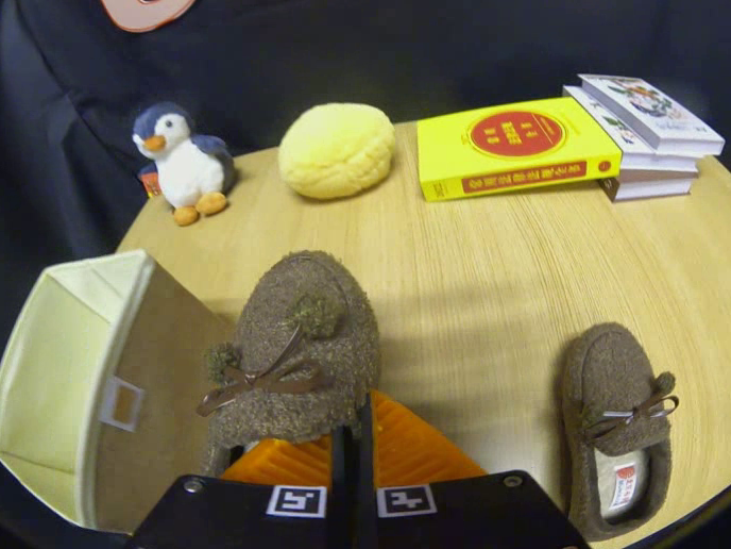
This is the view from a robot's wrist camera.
> After swapping the plush penguin with the brown fuzzy shoe, is the brown fuzzy shoe on the left or right side of the plush penguin, as seen by the camera?
[A] left [B] right
A
> Which half of a mirrored copy of this photo contains the plush penguin, right or left?
[A] left [B] right
B
> To tow the yellow book over to the brown fuzzy shoe, which way should the robot drag it, right or left?
[A] right [B] left
B
> Suppose a depth-based mist overlay is applied to the picture. Which of the plush penguin or the brown fuzzy shoe would be hidden more by the mist?
[A] the plush penguin [B] the brown fuzzy shoe
A
> Stretching a string straight from the camera to each, which of the brown fuzzy shoe or the plush penguin needs more string?
[A] the plush penguin [B] the brown fuzzy shoe
A
